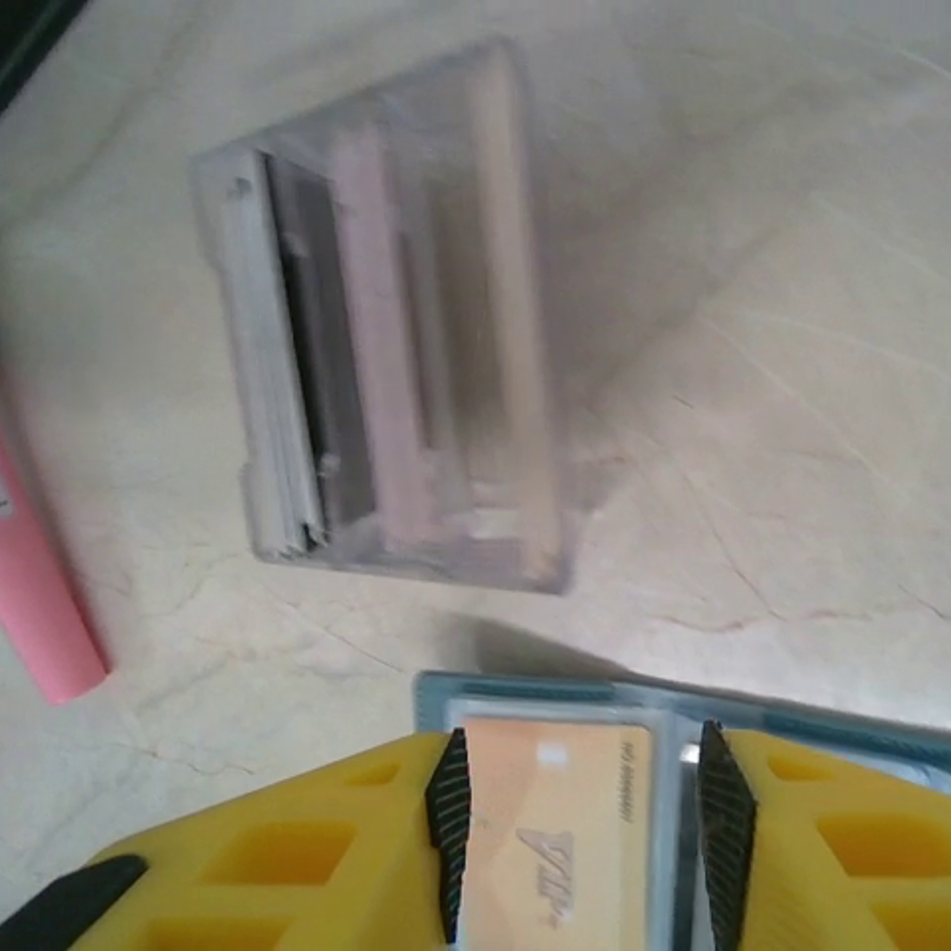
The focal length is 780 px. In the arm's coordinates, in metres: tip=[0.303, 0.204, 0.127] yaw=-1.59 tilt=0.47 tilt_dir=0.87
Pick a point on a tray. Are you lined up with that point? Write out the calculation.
Tray: at (391, 316)
Going straight down, the gripper lands at: (748, 540)
Offset right in the picture ≈ -0.063 m
Offset up in the picture ≈ 0.057 m
Picture right, in the arm's axes = (cos(yaw), sin(yaw)) = (cos(-1.59), sin(-1.59)) = (-0.019, -1.000)
Picture up, in the arm's axes = (-sin(yaw), cos(yaw)) = (1.000, -0.019)
Move = offset right × picture right + offset up × picture up = -0.063 × (-0.019, -1.000) + 0.057 × (1.000, -0.019) = (0.058, 0.062) m
Goal = tip + move = (0.303, 0.204) + (0.058, 0.062) = (0.361, 0.266) m
Length of the move = √(0.058² + 0.062²) = 0.085 m
Lined up (within 0.02 m)? 0.085 ≥ 0.02, so no
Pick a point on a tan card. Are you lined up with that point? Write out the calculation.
Tan card: at (551, 813)
Going straight down, the gripper lands at: (748, 540)
Offset right in the picture ≈ -0.049 m
Offset up in the picture ≈ -0.077 m
Picture right, in the arm's axes = (cos(yaw), sin(yaw)) = (cos(-1.59), sin(-1.59)) = (-0.019, -1.000)
Picture up, in the arm's axes = (-sin(yaw), cos(yaw)) = (1.000, -0.019)
Move = offset right × picture right + offset up × picture up = -0.049 × (-0.019, -1.000) + (-0.077) × (1.000, -0.019) = (-0.076, 0.050) m
Goal = tip + move = (0.303, 0.204) + (-0.076, 0.050) = (0.227, 0.254) m
Length of the move = √((-0.076)² + 0.050²) = 0.091 m
Lined up (within 0.02 m)? 0.091 ≥ 0.02, so no
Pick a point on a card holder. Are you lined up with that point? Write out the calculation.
Card holder: at (839, 724)
Going straight down, the gripper lands at: (748, 540)
Offset right in the picture ≈ 0.025 m
Offset up in the picture ≈ -0.048 m
Picture right, in the arm's axes = (cos(yaw), sin(yaw)) = (cos(-1.59), sin(-1.59)) = (-0.019, -1.000)
Picture up, in the arm's axes = (-sin(yaw), cos(yaw)) = (1.000, -0.019)
Move = offset right × picture right + offset up × picture up = 0.025 × (-0.019, -1.000) + (-0.048) × (1.000, -0.019) = (-0.048, -0.024) m
Goal = tip + move = (0.303, 0.204) + (-0.048, -0.024) = (0.255, 0.180) m
Length of the move = √((-0.048)² + (-0.024)²) = 0.054 m
Lined up (within 0.02 m)? 0.054 ≥ 0.02, so no
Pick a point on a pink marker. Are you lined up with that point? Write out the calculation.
Pink marker: at (24, 555)
Going straight down, the gripper lands at: (748, 540)
Offset right in the picture ≈ -0.264 m
Offset up in the picture ≈ -0.024 m
Picture right, in the arm's axes = (cos(yaw), sin(yaw)) = (cos(-1.59), sin(-1.59)) = (-0.019, -1.000)
Picture up, in the arm's axes = (-sin(yaw), cos(yaw)) = (1.000, -0.019)
Move = offset right × picture right + offset up × picture up = -0.264 × (-0.019, -1.000) + (-0.024) × (1.000, -0.019) = (-0.019, 0.264) m
Goal = tip + move = (0.303, 0.204) + (-0.019, 0.264) = (0.284, 0.468) m
Length of the move = √((-0.019)² + 0.264²) = 0.265 m
Lined up (within 0.02 m)? 0.265 ≥ 0.02, so no
